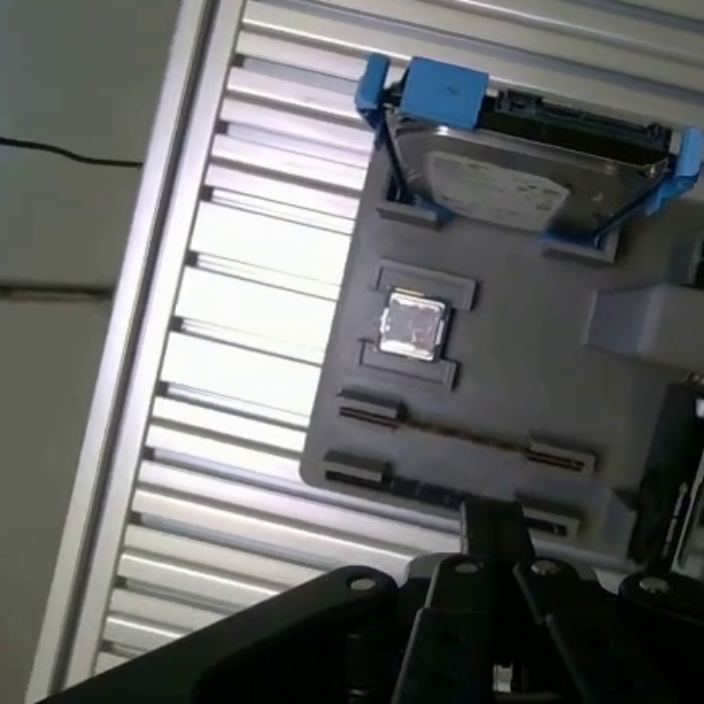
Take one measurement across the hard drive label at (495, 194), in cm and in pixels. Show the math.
True size ~ 5.8 cm
Opposite edges: (431, 178), (557, 210)
Size in the image = sqrt((557 - 431)**2 + (210 - 178)**2) = 130 px
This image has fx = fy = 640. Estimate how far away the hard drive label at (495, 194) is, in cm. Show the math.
Depth = focal length * true size / size in the image = 640 * 5.8 / 130 = 28.6 cm
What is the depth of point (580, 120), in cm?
21.1
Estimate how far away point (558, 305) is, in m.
0.358
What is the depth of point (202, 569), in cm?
37.6
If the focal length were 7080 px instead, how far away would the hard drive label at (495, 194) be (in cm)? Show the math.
Depth = focal length * true size / size in the image = 7080 * 5.8 / 130 = 315.9 cm
